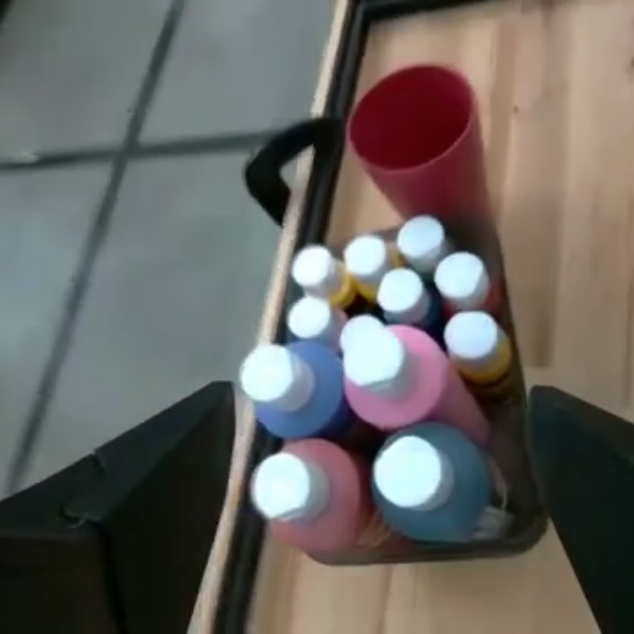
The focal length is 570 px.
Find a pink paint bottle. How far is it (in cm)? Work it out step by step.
Location: (404, 386)
Edge pixels: (411, 423), (425, 334)
Size in the image = sqrt((425 - 411)^2 + (423 - 334)^2) = 90 px
Physical size ≈ 4.0 cm
Depth = focal length * physical size / size in the image = 570 * 4.0 / 90 = 25.3 cm
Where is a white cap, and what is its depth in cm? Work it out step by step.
Location: (411, 465)
Edge pixels: (386, 448), (440, 503)
Size in the image = sqrt((440 - 386)^2 + (503 - 448)^2) = 77 px
Physical size ≈ 2.9 cm
Depth = focal length * physical size / size in the image = 570 * 2.9 / 77 = 21.5 cm
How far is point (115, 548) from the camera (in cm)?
6.1
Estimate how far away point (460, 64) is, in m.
0.485
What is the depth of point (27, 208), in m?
2.154
